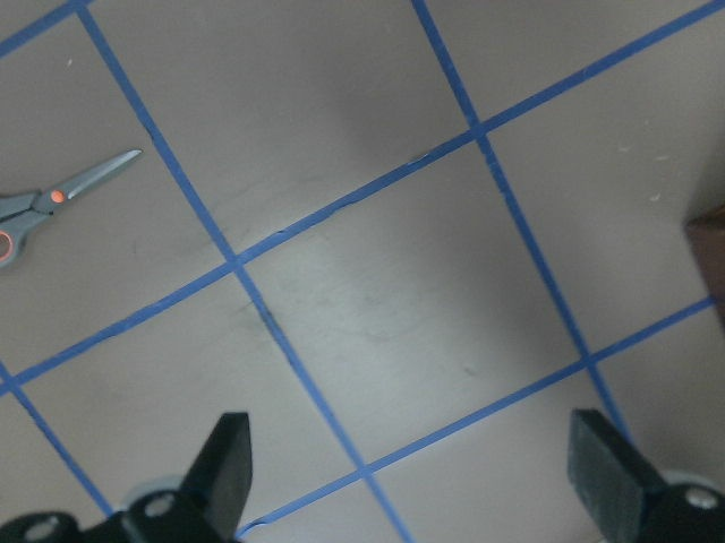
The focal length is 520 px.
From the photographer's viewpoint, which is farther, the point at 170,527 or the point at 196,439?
the point at 196,439

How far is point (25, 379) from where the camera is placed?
0.467m

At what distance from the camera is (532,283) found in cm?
46.7

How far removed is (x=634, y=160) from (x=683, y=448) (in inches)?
10.91

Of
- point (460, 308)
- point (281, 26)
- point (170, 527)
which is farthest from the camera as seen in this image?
point (460, 308)

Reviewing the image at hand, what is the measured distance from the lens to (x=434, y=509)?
499mm

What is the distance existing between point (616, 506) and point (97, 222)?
0.449 m

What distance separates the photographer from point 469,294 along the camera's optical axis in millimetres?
467

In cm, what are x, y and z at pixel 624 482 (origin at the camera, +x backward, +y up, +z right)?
(-10.4, -4.2, 5.1)

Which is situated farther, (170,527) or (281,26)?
(281,26)

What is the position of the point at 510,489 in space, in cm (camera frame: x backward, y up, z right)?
(-49.8, -20.8, 13.6)

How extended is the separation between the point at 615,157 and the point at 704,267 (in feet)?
0.398

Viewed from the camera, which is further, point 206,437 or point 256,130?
point 206,437

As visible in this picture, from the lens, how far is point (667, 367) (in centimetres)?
48.3

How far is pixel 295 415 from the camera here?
0.481 m

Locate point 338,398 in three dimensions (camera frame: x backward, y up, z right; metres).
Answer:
(-0.479, -0.118, -0.027)

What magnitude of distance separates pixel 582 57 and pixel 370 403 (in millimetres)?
352

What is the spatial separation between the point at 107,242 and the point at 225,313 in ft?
0.385

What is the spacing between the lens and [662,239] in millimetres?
465

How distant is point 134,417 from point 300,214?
0.241 m

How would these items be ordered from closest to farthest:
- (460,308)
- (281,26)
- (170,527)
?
(170,527) < (281,26) < (460,308)

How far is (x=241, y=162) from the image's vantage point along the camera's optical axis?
1.454 feet

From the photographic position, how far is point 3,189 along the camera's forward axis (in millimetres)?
437
